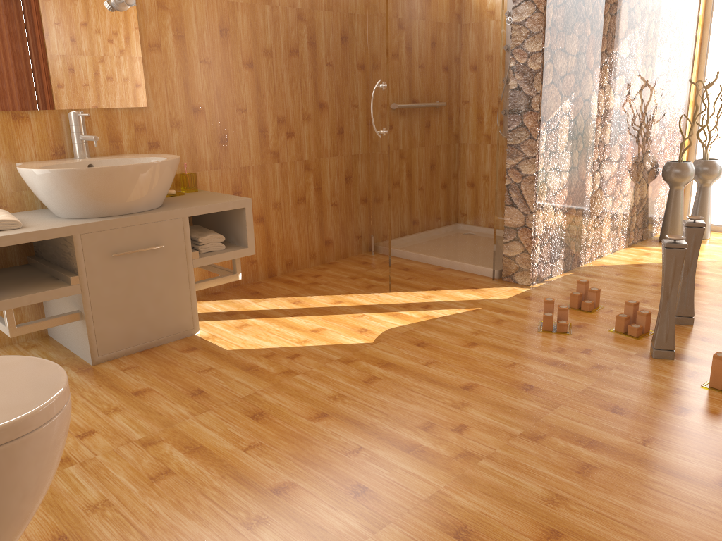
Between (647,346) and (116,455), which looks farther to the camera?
(647,346)

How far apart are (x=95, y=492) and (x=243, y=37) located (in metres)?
2.41

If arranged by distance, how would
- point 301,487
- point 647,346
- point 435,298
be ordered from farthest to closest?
point 435,298 → point 647,346 → point 301,487

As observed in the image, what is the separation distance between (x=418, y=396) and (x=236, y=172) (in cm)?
177

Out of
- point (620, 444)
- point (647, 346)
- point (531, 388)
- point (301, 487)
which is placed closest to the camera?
point (301, 487)

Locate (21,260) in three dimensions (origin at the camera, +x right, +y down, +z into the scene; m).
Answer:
(-1.46, -0.04, 2.70)

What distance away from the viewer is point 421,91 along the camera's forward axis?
14.1 ft

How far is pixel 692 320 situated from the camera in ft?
9.03

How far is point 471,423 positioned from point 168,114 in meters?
2.08

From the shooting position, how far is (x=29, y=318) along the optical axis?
109 inches

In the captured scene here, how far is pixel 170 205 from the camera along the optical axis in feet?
8.96

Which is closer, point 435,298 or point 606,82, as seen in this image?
point 435,298

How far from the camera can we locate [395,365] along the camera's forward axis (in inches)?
95.3

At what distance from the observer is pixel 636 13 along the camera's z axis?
11.8 ft

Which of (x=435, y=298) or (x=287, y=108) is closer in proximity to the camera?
(x=435, y=298)

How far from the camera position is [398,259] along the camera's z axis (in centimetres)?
399

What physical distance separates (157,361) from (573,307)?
192cm

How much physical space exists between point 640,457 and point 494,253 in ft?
5.85

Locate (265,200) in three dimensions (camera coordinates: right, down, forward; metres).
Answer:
(-0.54, -0.40, 3.54)

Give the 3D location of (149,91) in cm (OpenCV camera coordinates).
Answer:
(-100, -85, 296)

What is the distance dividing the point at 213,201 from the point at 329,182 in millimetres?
1174

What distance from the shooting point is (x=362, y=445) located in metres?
1.87

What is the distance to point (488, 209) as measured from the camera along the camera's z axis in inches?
182
